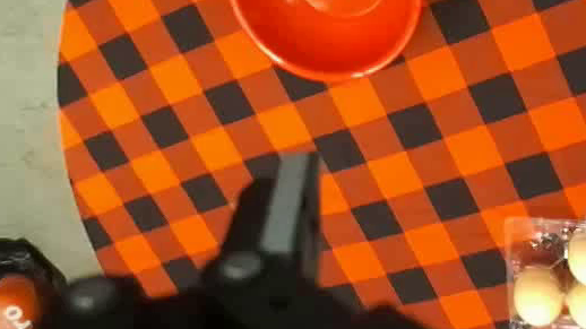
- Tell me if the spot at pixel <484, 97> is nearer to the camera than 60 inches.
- Yes
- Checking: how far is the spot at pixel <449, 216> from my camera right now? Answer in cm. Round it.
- Roughly 78 centimetres from the viewpoint.
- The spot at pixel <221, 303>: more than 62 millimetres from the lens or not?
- Yes
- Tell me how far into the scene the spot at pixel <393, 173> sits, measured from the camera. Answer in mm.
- It's about 776 millimetres away.
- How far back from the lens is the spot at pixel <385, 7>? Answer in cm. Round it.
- It's 68 centimetres away.
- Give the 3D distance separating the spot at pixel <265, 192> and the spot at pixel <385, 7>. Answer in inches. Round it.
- My estimate is 22 inches.
